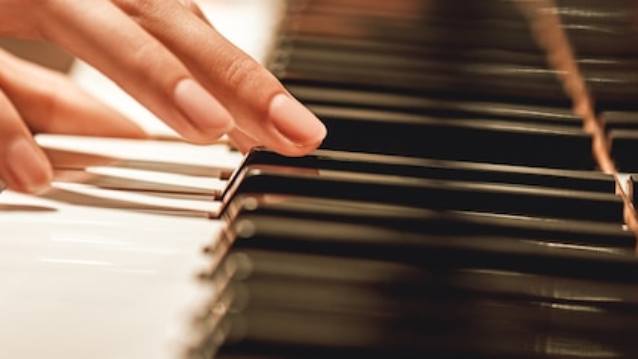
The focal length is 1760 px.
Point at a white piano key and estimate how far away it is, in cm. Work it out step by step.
Pixel: (141, 154)
Edges: (39, 145), (240, 162)
Size in the image = √((240 − 39)² + (162 − 145)²) = 202 px
True size ≈ 4.9 cm
Depth = focal length × true size / size in the image = 1760 × 4.9 / 202 = 42.7 cm
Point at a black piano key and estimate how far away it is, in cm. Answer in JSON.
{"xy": [432, 248], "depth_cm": 36.2}
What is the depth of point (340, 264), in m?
0.35
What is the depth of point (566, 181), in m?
0.40
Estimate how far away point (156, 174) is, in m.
0.41
